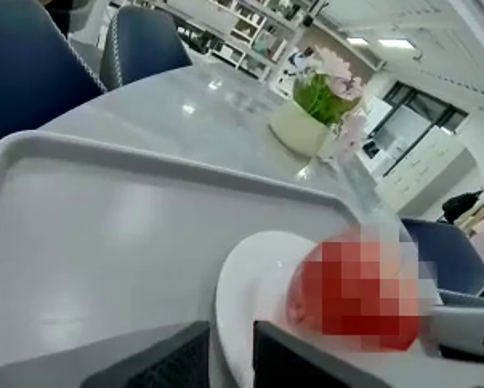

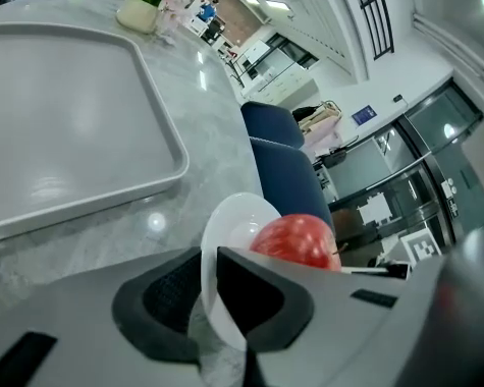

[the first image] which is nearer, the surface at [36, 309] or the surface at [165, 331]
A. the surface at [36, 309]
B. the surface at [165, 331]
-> A.
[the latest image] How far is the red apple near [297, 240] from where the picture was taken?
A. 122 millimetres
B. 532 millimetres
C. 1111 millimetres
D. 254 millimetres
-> A.
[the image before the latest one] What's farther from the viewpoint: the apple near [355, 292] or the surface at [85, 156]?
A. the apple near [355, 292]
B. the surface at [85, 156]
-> B.
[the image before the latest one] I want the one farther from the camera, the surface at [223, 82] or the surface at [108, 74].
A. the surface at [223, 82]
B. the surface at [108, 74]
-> A.
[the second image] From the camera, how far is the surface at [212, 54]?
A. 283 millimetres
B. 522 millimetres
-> B.
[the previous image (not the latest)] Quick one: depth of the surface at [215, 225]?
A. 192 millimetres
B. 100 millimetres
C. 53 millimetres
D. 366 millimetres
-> A.
